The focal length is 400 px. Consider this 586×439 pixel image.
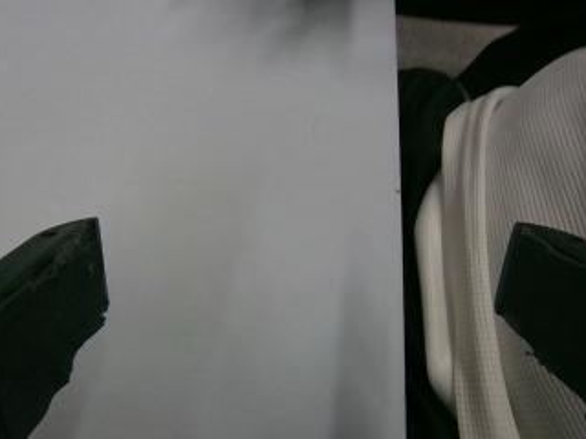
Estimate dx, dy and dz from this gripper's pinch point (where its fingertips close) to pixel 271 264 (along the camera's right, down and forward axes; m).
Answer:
(-0.010, 0.011, 0.053)

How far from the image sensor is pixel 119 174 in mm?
186

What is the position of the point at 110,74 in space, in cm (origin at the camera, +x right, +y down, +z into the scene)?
(-10.9, -8.8, 23.1)

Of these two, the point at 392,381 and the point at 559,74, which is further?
the point at 559,74

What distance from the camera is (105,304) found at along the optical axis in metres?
0.09

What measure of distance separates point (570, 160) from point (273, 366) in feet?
0.55

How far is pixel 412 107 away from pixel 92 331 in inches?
10.13

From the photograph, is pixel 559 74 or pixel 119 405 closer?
pixel 119 405

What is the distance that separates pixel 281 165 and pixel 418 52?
1.34 m

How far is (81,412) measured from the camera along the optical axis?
0.412 feet

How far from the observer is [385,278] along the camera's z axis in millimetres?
169

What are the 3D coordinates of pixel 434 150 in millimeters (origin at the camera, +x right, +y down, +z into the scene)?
(86, -42, 250)

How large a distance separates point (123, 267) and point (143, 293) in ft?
0.05

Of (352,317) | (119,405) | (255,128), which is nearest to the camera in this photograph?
(119,405)

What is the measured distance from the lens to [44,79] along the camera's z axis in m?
0.22

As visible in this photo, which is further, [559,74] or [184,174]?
[559,74]

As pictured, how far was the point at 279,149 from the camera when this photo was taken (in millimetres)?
207

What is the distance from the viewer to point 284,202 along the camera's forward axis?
0.614ft

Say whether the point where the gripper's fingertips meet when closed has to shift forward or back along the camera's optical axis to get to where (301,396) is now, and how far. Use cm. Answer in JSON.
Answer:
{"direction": "forward", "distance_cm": 2.4}

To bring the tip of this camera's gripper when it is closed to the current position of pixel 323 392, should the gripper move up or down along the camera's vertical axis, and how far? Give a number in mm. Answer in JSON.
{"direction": "down", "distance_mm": 53}

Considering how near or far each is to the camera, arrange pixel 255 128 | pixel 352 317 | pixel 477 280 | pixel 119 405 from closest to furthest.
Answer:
pixel 119 405 < pixel 352 317 < pixel 477 280 < pixel 255 128

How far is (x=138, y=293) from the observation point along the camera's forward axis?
152 mm

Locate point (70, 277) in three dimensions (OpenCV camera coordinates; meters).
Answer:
(-0.043, 0.011, 0.074)

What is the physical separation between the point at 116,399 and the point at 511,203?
195 mm

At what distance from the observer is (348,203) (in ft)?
0.63

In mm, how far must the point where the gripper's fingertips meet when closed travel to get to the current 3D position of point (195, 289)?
62

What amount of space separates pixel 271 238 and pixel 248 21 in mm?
184
